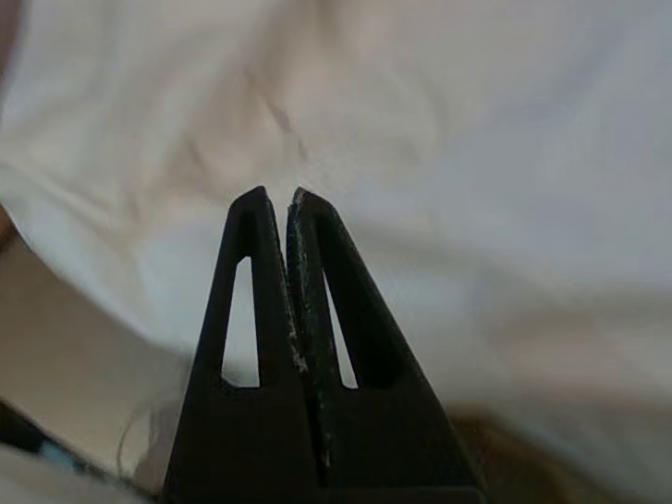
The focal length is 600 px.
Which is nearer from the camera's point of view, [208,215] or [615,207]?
[615,207]

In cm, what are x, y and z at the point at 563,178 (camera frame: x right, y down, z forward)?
(11.1, -3.7, 31.7)

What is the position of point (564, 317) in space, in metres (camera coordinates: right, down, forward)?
(0.127, 0.037, 0.365)

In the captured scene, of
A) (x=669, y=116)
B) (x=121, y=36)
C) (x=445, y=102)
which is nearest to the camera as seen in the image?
(x=669, y=116)

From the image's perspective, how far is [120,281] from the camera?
1.465ft

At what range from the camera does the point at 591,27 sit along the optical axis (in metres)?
0.32

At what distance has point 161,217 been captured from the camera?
0.43 metres

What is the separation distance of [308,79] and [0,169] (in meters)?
0.27

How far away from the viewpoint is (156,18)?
422 mm

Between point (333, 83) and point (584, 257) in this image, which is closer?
point (584, 257)

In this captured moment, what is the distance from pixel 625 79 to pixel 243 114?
0.23 meters

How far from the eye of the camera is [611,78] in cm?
30.9

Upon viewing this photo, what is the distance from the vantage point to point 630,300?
35.2cm

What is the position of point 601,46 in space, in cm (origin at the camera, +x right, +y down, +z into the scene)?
(12.8, -10.1, 31.4)

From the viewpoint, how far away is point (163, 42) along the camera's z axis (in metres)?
0.42

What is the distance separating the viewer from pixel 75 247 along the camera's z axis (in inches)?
17.51

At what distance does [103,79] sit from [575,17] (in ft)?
1.04

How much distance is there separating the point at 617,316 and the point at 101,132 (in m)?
0.36

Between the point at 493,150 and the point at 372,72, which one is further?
the point at 372,72

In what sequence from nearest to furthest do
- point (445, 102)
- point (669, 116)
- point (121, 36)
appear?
point (669, 116) → point (445, 102) → point (121, 36)

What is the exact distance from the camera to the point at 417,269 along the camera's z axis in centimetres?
35.6

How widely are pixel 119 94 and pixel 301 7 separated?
0.15m

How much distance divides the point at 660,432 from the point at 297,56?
334mm
